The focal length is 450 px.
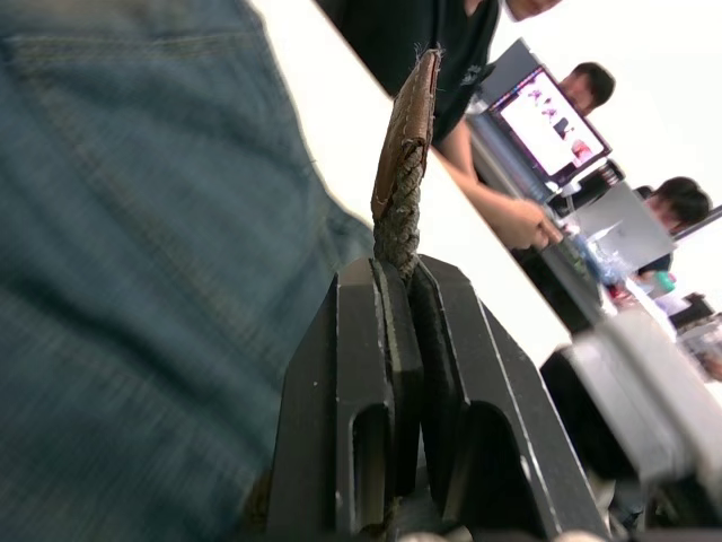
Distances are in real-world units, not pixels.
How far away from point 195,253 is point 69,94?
0.088 meters

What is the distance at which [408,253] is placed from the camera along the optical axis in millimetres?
83

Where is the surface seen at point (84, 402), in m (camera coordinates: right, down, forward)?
(-0.086, 0.042, 0.140)

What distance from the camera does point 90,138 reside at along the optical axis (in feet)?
0.652

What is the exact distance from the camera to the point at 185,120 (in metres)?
0.245

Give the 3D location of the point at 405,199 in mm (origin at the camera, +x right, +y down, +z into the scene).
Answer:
(9, -13, 84)

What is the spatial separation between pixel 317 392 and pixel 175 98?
22.7 cm

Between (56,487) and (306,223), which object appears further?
(306,223)

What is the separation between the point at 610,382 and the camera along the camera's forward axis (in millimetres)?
119

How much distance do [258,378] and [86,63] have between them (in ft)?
0.534

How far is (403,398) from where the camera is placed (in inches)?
2.48

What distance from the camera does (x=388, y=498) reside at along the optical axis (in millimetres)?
63

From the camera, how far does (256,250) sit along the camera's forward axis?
0.804 feet

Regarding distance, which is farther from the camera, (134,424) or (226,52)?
(226,52)

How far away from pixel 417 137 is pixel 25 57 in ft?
0.620

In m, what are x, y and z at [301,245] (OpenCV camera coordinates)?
(-0.035, -0.014, 0.280)

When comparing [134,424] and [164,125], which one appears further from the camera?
[164,125]

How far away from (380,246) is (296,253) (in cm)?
18.6

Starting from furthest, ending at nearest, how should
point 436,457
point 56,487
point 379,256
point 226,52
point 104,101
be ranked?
point 226,52 > point 104,101 > point 56,487 > point 379,256 > point 436,457

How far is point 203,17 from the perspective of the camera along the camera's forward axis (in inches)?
10.52

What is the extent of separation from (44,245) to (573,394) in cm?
18.2

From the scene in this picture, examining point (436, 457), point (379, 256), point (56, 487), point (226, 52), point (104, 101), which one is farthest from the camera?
point (226, 52)

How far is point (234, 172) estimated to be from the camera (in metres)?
0.265
